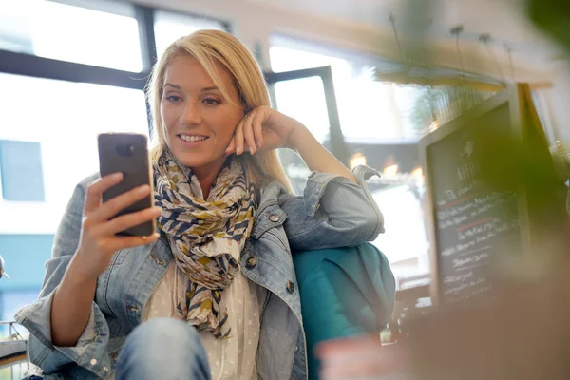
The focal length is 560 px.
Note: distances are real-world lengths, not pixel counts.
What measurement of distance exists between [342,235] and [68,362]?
1.62 feet

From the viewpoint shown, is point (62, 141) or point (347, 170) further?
point (62, 141)

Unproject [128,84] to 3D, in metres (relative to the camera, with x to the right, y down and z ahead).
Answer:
(-0.75, -0.51, 2.70)

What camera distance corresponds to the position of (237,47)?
1134mm

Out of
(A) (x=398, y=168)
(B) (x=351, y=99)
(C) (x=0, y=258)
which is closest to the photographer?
(A) (x=398, y=168)

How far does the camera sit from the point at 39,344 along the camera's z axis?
0.86 m

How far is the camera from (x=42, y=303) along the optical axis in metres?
0.85

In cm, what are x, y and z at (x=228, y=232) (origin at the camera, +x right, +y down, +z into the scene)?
(-11, 8, 106)

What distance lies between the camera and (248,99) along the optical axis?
116 cm

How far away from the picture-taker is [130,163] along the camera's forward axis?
0.73 m

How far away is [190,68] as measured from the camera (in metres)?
1.09

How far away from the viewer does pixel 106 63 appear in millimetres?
2732

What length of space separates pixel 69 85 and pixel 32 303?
203cm

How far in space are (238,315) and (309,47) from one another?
57 cm

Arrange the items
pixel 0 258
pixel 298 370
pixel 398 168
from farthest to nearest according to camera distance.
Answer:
pixel 0 258, pixel 298 370, pixel 398 168

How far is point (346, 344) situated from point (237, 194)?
2.78 feet

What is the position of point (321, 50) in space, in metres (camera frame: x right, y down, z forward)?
(0.03, -0.11, 0.44)

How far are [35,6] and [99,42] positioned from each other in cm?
36

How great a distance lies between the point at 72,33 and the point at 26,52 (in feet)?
0.89

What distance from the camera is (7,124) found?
278 cm

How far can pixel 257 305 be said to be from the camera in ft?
3.42

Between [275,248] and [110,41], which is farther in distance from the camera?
[110,41]

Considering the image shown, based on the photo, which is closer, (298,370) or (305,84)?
(298,370)
